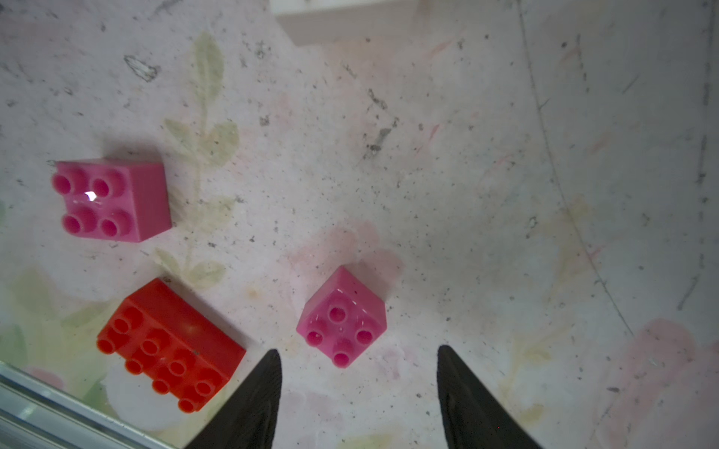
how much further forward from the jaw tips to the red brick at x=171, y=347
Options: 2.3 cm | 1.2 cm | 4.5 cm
2.3 cm
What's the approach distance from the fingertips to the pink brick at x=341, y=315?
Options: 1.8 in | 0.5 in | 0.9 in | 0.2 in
0.9 in
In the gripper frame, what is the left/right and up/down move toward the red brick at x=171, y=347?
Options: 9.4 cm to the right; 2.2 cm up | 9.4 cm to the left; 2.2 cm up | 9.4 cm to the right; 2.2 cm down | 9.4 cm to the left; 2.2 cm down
9.4 cm to the left; 2.2 cm down
